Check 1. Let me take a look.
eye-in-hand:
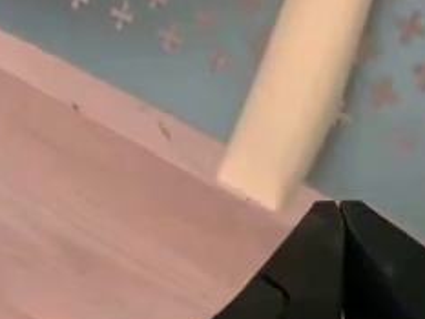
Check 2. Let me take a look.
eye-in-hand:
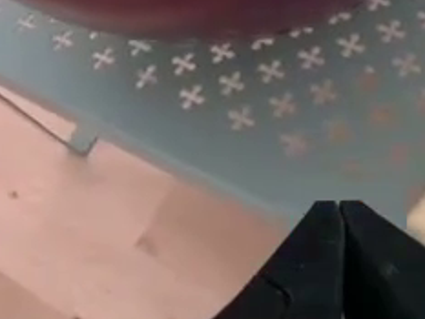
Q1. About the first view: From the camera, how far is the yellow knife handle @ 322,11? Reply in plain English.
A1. 12.5cm.

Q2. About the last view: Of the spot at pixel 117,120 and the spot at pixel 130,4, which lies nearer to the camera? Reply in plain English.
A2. The spot at pixel 130,4 is closer to the camera.

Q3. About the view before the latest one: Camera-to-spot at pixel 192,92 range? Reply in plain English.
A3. 15.5cm from the camera.

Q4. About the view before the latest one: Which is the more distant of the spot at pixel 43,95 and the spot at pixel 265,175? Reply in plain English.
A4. The spot at pixel 43,95, it's more distant.

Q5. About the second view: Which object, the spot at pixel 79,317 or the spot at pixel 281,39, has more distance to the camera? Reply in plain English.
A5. The spot at pixel 79,317, by depth.

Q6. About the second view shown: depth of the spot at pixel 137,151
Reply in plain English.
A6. I'd estimate 17.0cm.

